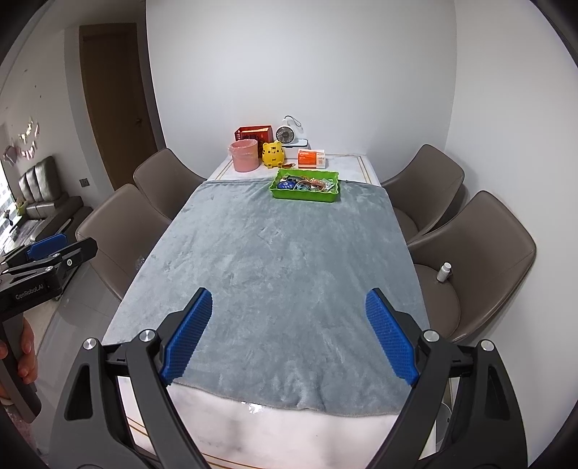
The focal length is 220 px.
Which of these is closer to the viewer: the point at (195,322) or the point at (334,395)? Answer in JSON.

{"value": "point at (195,322)"}

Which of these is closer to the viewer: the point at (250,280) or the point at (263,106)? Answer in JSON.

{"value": "point at (250,280)"}

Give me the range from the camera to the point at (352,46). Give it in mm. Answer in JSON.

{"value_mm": 776}

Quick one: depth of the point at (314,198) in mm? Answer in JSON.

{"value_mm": 791}

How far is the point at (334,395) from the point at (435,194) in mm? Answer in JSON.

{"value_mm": 991}

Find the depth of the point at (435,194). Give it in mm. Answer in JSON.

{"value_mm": 910}

